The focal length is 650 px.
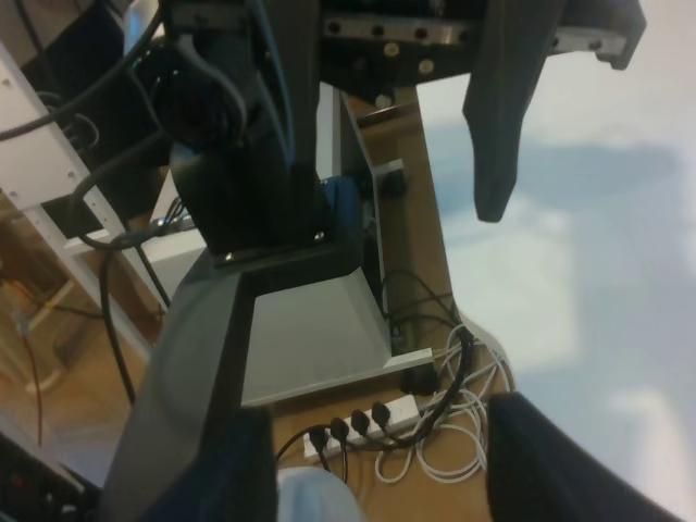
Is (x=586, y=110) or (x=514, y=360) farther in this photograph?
(x=586, y=110)

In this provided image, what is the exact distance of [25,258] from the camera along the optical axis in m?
1.26

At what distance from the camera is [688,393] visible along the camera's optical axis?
13.07 inches

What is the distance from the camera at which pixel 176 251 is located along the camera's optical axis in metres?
0.73

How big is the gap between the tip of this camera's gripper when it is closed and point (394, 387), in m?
0.98

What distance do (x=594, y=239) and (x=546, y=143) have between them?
0.424 feet

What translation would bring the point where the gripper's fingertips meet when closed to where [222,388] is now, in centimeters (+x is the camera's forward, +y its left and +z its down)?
(25.3, 7.5, 4.0)

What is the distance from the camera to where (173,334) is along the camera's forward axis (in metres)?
0.42

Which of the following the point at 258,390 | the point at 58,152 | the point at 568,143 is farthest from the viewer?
the point at 258,390

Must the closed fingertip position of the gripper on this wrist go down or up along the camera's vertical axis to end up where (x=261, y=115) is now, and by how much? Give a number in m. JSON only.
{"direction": "up", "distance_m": 0.117}

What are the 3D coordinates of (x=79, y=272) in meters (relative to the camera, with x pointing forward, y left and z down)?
(0.886, 0.357, 0.010)

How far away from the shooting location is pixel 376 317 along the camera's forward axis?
1.01m

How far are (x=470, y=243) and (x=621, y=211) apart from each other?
101 millimetres

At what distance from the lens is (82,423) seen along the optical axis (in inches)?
47.34

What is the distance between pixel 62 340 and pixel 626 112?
1147 mm

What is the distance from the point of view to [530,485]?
8.9 cm

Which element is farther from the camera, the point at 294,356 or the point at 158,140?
the point at 294,356

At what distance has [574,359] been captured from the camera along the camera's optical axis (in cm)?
36.4

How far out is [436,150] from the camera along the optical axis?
0.56m

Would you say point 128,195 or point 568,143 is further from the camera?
point 128,195

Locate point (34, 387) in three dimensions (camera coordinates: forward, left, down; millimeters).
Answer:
(1267, 596, 235)

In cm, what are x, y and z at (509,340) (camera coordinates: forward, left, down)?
(38.3, -9.6, 4.4)

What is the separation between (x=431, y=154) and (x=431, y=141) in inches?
0.89

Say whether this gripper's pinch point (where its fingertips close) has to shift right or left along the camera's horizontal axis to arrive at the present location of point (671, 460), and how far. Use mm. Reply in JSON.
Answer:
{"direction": "right", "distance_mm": 147}

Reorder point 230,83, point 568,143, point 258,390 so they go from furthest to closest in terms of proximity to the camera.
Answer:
point 258,390 > point 568,143 > point 230,83

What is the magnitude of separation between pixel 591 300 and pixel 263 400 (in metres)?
0.77

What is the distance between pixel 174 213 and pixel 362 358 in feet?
1.98
